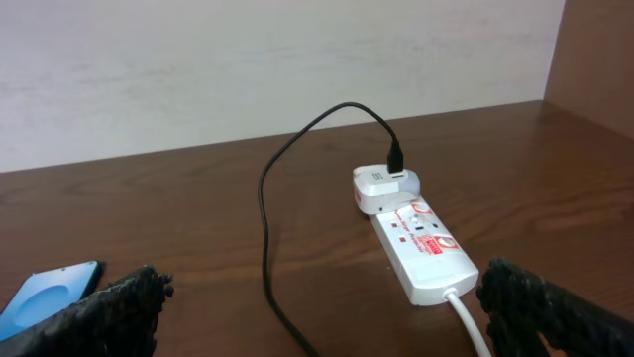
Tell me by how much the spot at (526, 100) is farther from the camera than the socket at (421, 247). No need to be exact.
The spot at (526, 100) sits 36 cm further back.
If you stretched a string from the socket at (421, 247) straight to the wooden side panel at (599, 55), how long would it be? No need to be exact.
It comes to 51 cm.
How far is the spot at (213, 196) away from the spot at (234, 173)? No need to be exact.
approx 7 cm
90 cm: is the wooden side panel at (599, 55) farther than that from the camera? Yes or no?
no
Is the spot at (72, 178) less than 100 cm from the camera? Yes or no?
yes
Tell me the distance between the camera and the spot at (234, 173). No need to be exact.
Maybe 51 cm.
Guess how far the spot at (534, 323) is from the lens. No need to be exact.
About 7 cm from the camera.
